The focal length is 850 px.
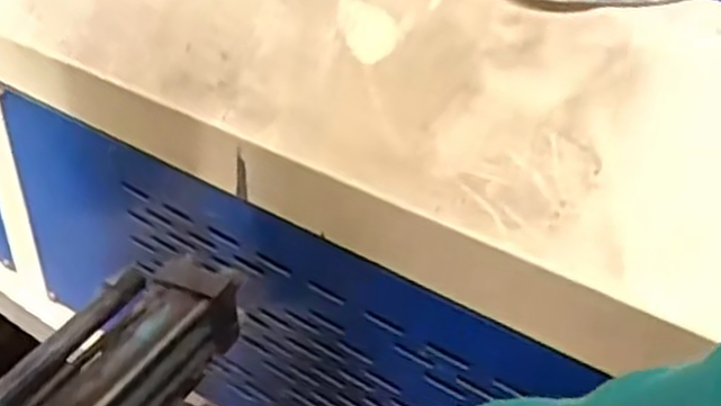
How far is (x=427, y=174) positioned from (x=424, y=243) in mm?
50

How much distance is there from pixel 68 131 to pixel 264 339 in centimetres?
31.4

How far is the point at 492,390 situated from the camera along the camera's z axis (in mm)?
637

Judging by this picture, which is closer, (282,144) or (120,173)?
(282,144)

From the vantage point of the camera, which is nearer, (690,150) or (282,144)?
(690,150)

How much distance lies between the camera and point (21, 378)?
59.9cm

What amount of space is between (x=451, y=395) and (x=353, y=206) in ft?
0.552

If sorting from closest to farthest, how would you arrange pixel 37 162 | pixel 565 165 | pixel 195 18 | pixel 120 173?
pixel 565 165
pixel 195 18
pixel 120 173
pixel 37 162

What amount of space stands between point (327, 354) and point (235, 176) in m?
0.180

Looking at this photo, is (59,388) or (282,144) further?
(282,144)

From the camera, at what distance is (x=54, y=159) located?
3.131 ft

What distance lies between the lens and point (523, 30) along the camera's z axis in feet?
2.068

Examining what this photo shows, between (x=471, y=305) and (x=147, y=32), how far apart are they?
0.393 m

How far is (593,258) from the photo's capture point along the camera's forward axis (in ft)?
1.761

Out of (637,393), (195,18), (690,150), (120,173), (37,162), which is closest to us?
(637,393)

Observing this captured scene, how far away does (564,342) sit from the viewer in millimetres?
572

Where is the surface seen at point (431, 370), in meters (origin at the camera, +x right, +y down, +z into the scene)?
(0.057, 0.133, 0.679)

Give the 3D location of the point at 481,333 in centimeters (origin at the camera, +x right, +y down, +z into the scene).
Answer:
(8.9, 9.5, 62.0)

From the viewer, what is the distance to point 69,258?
103.8 cm

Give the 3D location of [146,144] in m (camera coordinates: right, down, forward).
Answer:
(-0.203, -0.056, 0.814)

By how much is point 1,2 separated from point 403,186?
1.852ft

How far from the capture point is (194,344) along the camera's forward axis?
72.7 cm

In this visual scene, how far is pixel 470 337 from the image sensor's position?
0.631 meters
